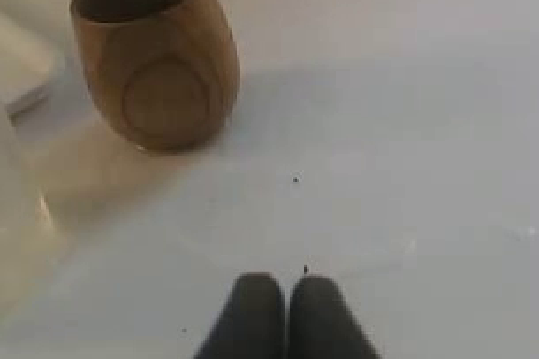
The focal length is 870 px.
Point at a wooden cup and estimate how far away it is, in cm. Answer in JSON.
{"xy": [156, 55], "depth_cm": 42.4}
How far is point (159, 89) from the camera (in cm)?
43.4
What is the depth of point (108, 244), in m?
0.418
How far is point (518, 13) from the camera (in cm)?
51.4
